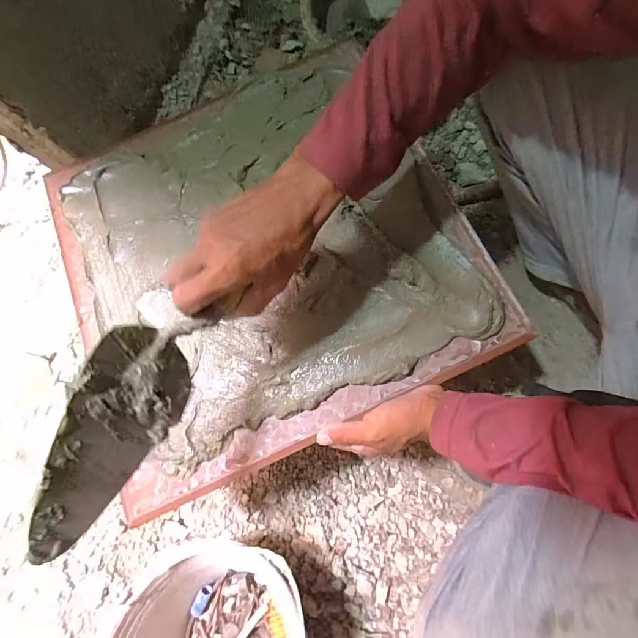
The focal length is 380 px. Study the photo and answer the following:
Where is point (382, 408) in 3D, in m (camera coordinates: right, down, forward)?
(0.066, 0.090, 0.382)

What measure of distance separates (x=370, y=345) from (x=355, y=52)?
434 mm

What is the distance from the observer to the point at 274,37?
85.6 centimetres

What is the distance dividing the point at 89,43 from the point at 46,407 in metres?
0.616

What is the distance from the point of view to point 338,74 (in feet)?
1.670

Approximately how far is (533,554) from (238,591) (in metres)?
0.446

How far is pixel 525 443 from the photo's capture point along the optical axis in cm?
32.3

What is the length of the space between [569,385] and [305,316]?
1.578 ft

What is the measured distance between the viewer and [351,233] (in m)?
0.461

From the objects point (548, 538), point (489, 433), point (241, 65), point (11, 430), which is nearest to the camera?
point (548, 538)

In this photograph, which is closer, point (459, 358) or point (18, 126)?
point (459, 358)

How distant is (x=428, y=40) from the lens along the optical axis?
0.269 metres

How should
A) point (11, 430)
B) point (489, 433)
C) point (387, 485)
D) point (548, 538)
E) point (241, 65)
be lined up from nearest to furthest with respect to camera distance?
point (548, 538) → point (489, 433) → point (387, 485) → point (11, 430) → point (241, 65)

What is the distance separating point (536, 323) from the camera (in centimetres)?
61.5

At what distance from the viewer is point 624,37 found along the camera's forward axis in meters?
0.230

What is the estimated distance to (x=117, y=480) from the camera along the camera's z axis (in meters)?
0.291

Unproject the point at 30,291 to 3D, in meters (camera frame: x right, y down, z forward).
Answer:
(-0.529, -0.052, 0.748)

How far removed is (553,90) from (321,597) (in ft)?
2.258

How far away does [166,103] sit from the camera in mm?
743

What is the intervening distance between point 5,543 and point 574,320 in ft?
3.230

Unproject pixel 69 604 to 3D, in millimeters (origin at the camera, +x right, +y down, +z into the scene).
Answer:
(-364, 421, 606)

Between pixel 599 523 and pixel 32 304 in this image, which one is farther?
pixel 32 304

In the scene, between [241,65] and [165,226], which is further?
[241,65]
